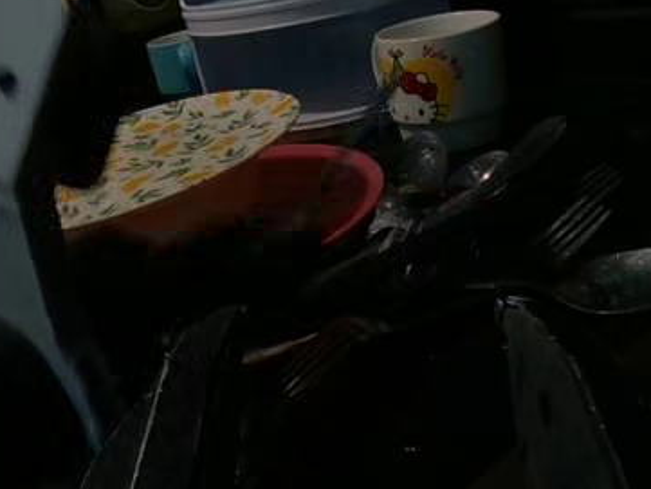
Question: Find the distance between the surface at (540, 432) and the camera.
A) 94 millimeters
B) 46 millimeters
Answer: A)

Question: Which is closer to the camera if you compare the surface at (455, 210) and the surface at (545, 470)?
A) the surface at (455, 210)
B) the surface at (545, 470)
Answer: B)

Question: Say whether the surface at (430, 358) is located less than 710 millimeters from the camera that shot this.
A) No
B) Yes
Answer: B)

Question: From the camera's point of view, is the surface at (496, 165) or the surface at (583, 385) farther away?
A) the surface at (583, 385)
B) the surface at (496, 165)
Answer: B)

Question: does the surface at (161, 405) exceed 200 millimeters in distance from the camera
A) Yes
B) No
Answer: B)

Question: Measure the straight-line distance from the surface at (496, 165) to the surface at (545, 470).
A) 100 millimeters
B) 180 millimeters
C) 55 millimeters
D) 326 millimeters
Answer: D)

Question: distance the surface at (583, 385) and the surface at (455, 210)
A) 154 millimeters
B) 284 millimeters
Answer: B)

